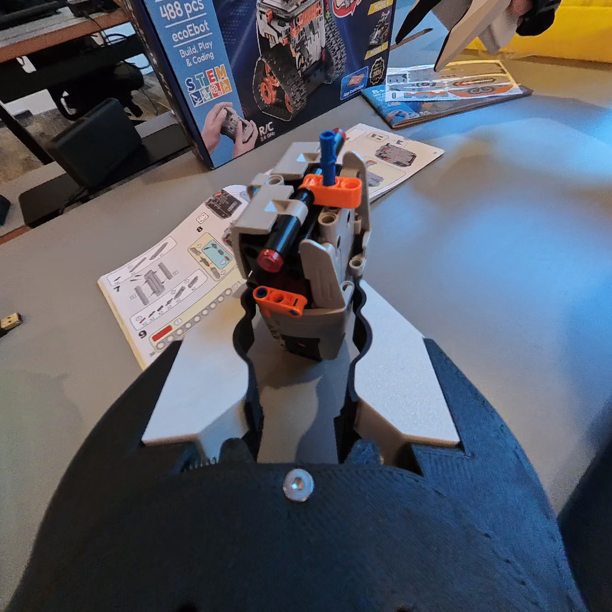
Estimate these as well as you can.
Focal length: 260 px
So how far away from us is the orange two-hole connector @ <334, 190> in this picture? around 3.6 inches
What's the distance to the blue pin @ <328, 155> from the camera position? around 3.3 inches
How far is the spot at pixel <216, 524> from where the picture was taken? around 1.8 inches
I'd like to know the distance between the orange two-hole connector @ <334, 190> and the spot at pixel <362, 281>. around 2.0 inches
